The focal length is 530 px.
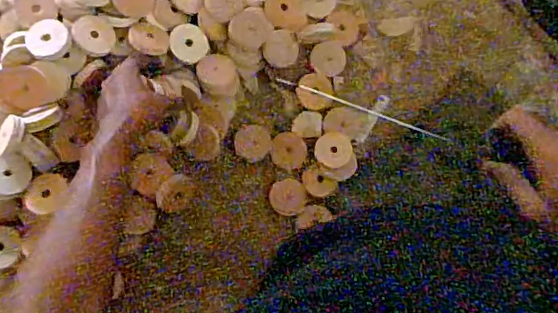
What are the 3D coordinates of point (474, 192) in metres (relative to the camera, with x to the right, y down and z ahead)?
(0.276, 0.051, 0.750)

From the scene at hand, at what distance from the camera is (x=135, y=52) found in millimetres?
681

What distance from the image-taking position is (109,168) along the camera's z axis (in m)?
0.669

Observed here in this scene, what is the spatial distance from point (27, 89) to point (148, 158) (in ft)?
0.540

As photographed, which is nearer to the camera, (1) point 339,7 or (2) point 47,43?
(2) point 47,43

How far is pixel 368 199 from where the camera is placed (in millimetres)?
757

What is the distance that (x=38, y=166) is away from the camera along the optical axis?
0.632 metres

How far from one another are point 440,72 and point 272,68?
25.1 cm

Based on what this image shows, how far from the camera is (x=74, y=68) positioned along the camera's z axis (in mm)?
653

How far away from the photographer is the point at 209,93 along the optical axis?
71.9 cm

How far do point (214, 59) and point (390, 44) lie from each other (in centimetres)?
26.1

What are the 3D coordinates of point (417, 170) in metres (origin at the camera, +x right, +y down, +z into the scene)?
(0.199, 0.020, 0.762)

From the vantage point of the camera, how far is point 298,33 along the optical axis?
2.434 ft

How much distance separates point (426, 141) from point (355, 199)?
133 mm

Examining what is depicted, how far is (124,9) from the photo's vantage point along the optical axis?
679 mm

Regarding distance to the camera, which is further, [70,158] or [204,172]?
[204,172]

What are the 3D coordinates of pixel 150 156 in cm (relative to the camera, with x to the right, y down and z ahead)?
(-16.7, 0.0, 68.9)

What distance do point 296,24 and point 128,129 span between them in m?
0.272

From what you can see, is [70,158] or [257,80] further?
[257,80]

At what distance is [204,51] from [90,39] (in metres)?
0.144

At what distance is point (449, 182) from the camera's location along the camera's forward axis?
0.761 metres
